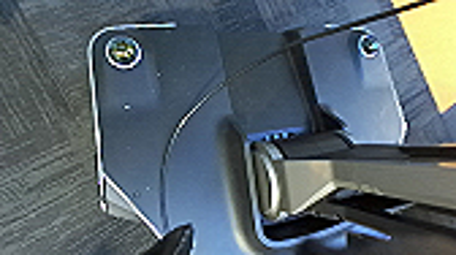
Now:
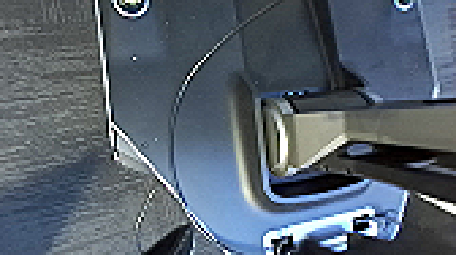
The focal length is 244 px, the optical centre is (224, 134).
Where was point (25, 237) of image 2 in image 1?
out of view
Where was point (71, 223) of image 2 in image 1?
out of view
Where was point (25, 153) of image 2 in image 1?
out of view
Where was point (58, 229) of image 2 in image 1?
out of view
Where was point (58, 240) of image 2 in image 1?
out of view
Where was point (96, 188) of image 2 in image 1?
out of view
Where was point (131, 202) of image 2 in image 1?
out of view
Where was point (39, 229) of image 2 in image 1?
out of view
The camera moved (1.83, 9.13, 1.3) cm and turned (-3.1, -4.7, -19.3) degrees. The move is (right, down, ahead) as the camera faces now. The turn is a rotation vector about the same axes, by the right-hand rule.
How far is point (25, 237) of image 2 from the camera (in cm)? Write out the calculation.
In image 1: out of view, so can't triangulate
Depth by eye: about 62.9 cm
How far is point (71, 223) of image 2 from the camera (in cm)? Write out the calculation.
In image 1: out of view, so can't triangulate
Depth by eye: about 65.4 cm
